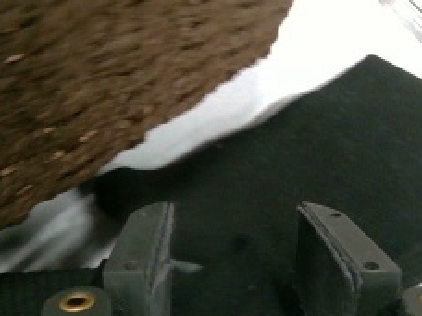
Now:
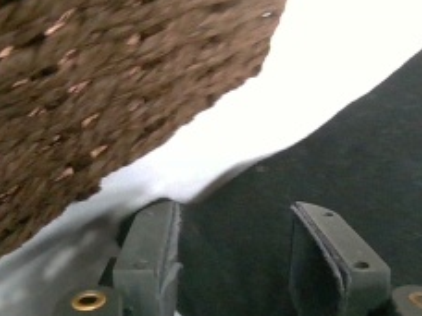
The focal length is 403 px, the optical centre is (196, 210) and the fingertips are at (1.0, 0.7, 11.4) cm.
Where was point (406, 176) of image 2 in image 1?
[340, 151]
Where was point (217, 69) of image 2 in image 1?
[239, 51]
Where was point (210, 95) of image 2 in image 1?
[229, 71]
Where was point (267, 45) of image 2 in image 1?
[276, 33]
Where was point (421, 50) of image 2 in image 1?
[362, 60]
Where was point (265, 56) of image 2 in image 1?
[273, 42]
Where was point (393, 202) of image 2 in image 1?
[329, 169]
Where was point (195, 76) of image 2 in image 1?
[223, 56]
